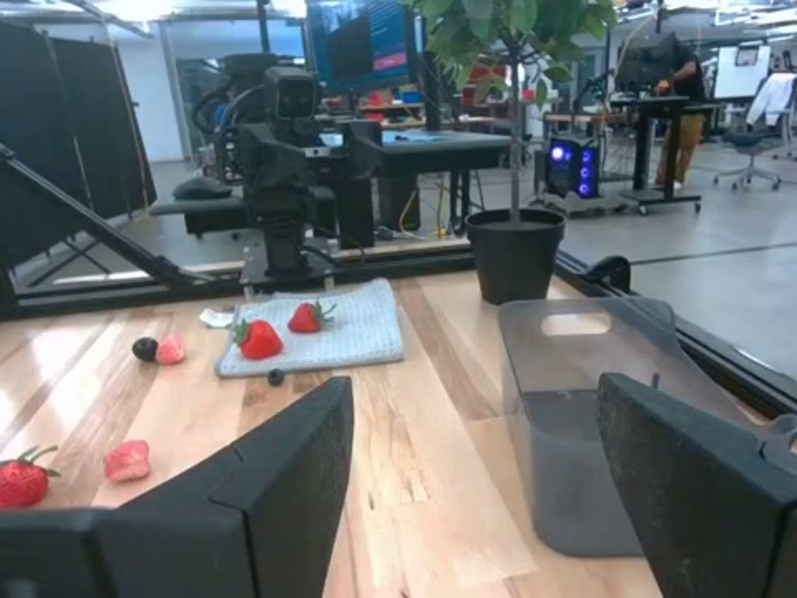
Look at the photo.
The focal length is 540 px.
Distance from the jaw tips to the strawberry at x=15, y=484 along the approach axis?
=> 18.4 cm.
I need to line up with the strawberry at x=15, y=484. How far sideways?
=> 27.3 cm left.
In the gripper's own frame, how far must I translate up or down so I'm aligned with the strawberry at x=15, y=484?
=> 17.5 cm down.
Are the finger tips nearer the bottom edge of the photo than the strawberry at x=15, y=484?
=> No.
